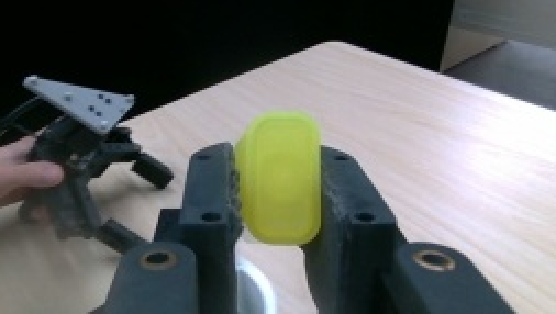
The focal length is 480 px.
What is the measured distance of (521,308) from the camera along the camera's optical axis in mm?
337

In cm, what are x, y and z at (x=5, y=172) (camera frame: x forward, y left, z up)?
(37.1, 22.5, -1.3)

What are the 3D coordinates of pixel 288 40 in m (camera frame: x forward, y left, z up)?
(1.198, -0.024, 0.290)

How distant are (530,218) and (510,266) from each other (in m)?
0.060

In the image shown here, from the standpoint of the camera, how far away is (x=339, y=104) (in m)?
0.599

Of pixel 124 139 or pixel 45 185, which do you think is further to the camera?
pixel 124 139

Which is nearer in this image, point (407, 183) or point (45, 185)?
point (45, 185)

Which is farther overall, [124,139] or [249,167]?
[124,139]

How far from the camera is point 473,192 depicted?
0.440 metres

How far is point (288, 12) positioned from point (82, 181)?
2.867ft

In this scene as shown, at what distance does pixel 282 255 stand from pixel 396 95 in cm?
29.6

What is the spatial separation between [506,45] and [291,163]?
93.43 inches

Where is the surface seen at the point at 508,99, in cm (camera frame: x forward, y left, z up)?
(57.1, -25.9, 6.5)

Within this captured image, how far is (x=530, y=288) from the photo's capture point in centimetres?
35.0

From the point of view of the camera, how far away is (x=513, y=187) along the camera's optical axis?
442 mm

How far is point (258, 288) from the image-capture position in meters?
0.247

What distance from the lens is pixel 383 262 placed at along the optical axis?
0.077 meters

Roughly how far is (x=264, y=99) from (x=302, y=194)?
545mm

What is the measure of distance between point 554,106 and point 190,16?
134.4 centimetres

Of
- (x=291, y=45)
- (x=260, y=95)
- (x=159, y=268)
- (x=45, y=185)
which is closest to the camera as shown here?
(x=159, y=268)

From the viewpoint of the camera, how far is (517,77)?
1933 millimetres

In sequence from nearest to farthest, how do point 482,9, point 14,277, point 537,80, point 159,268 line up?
point 159,268 → point 14,277 → point 482,9 → point 537,80

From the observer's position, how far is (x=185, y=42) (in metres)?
1.055
